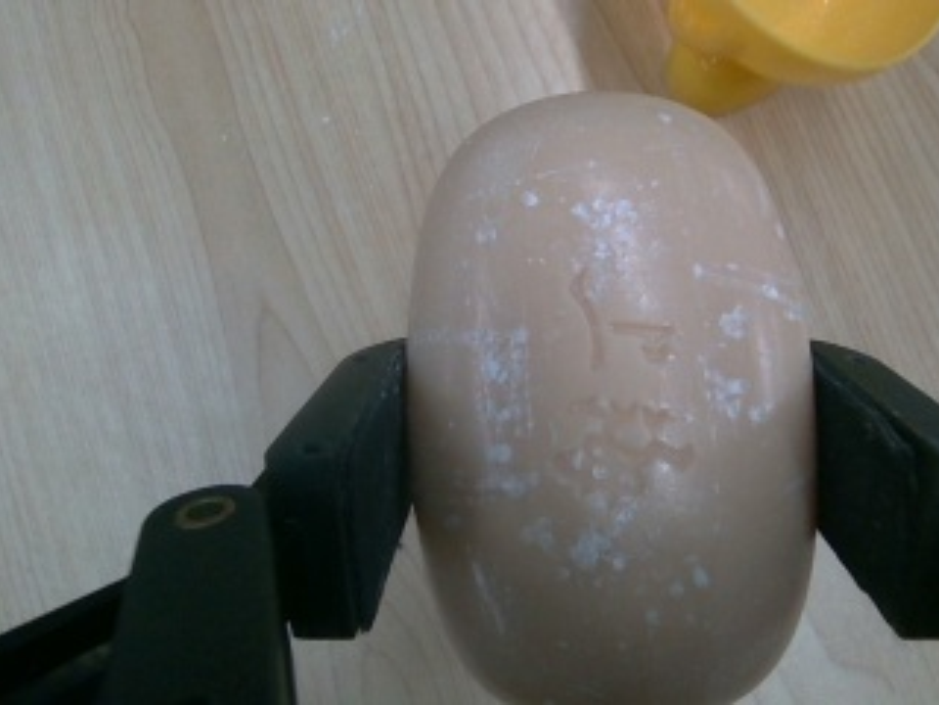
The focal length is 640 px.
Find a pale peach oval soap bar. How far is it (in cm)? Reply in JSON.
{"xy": [611, 389], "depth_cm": 6.9}
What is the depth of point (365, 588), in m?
0.070
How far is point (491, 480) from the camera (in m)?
0.071
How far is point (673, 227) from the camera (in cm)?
7.3
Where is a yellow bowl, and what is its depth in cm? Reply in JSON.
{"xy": [755, 45], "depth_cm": 13.6}
